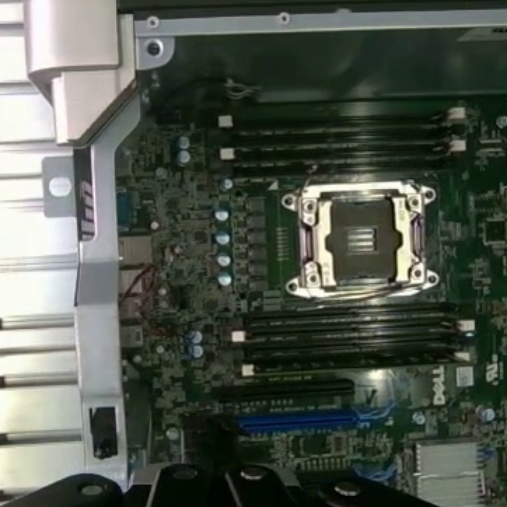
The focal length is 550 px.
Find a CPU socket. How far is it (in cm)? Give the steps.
Position in the image: (362, 235)
Edges: (301, 243), (424, 237)
Apparent span = √((424 - 301)² + (243 - 237)²) = 123 px
Physical span ≈ 8.2 cm
Depth = focal length · physical span / apparent span = 550 · 8.2 / 123 = 36.7 cm
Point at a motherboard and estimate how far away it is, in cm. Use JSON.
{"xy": [343, 283], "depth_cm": 35.9}
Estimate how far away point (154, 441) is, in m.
0.362
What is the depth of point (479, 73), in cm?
31.7
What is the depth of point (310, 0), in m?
0.208
